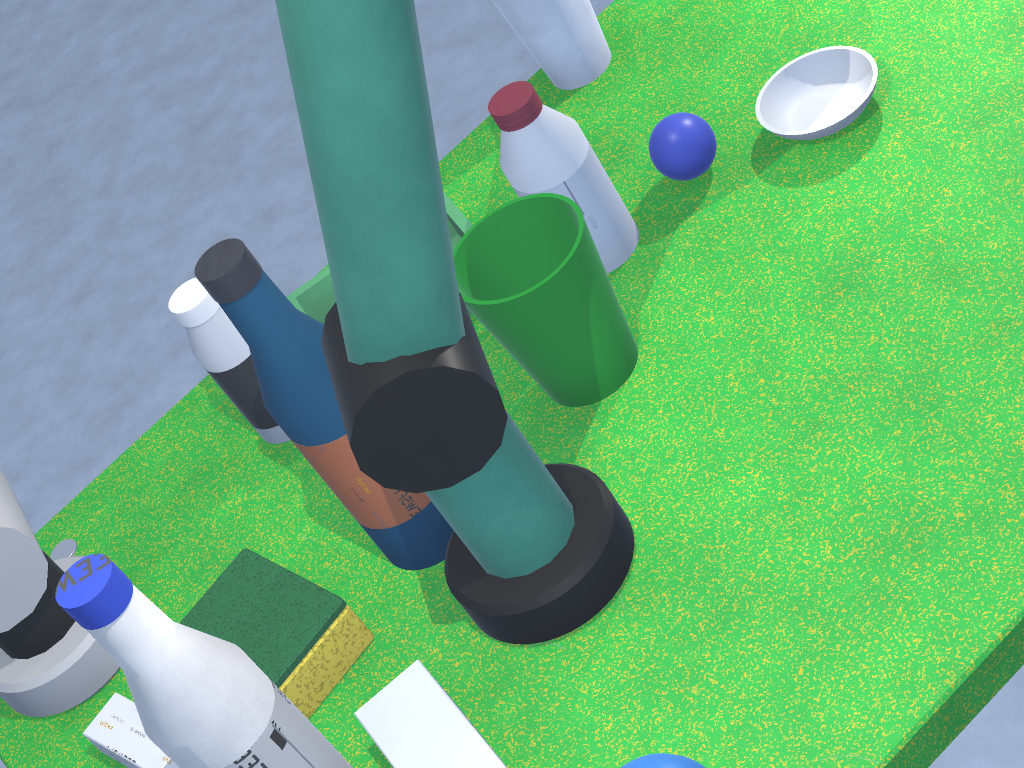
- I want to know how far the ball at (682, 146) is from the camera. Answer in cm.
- 123.9 cm
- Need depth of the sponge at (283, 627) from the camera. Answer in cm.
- 110.6 cm
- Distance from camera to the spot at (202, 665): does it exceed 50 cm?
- Yes
